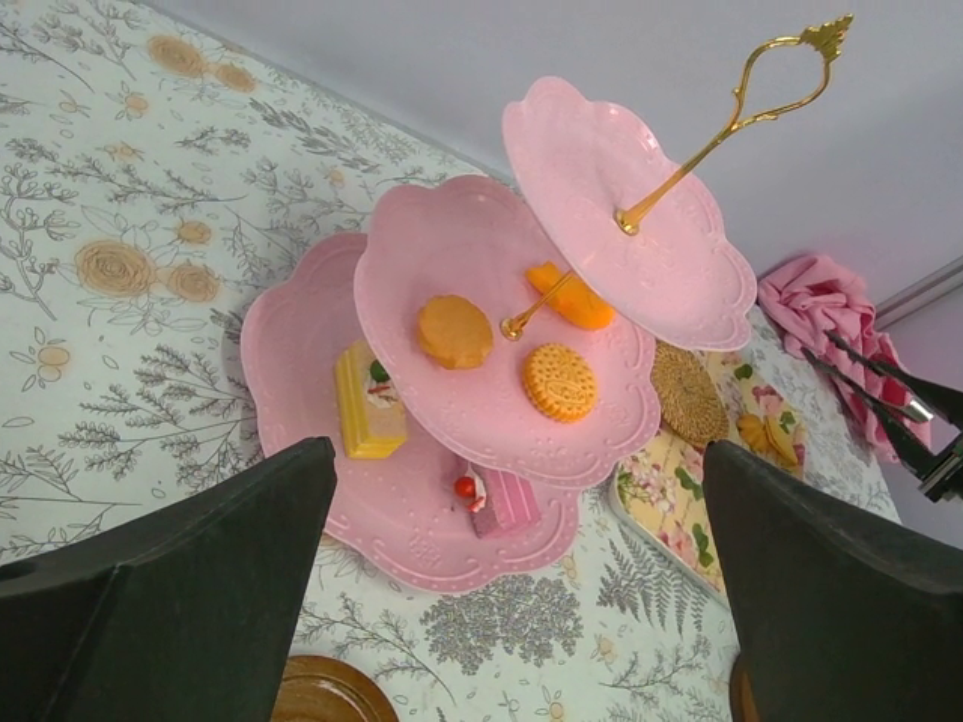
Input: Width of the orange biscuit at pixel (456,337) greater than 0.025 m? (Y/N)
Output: Y
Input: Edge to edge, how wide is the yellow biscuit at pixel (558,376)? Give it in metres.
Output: 0.05 m
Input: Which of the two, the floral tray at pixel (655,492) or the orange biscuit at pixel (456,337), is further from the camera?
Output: the floral tray
